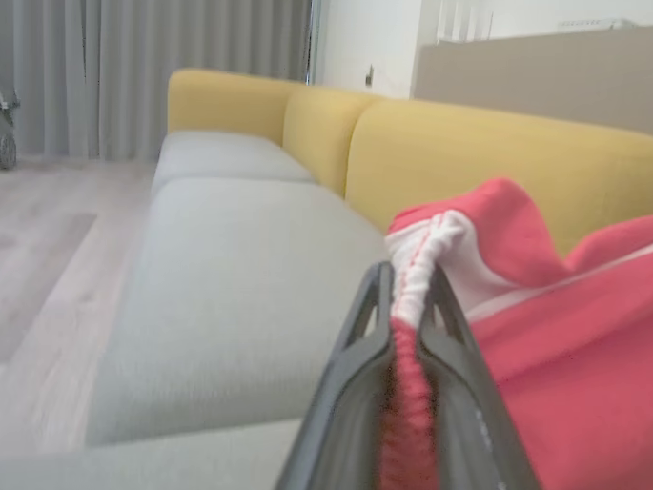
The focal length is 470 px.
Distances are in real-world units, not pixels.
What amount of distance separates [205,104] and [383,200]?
1.800 metres

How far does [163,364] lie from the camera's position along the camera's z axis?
59.6 centimetres

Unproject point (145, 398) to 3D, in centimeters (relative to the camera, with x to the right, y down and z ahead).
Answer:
(-20.2, 17.3, 56.4)

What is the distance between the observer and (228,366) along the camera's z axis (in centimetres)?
59.5

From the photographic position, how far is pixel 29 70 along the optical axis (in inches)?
127.09

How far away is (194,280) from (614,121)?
879mm

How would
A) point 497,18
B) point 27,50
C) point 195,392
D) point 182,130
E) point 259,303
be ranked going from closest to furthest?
point 195,392, point 259,303, point 497,18, point 182,130, point 27,50

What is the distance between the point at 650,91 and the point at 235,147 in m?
1.748

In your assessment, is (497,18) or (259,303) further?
(497,18)

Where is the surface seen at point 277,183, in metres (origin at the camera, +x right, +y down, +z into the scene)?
(-0.153, -0.202, 1.561)

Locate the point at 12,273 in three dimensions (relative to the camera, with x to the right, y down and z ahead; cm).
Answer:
(-97.8, 8.8, 161.3)

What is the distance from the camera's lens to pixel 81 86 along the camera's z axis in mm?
3333

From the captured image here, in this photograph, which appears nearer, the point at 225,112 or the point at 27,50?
the point at 225,112

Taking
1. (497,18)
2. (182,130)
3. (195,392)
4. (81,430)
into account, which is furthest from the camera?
(182,130)

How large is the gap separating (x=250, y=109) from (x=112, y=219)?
993 mm

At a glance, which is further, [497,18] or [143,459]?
[497,18]

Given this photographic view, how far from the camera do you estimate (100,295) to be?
59.35 inches

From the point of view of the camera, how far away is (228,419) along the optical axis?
566 millimetres

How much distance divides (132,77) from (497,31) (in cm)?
261.2

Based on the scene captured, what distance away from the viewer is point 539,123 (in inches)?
31.53

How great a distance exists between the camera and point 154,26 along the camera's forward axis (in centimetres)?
331.8

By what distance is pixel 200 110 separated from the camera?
9.029 feet

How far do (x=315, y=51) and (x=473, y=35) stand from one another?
184.4cm
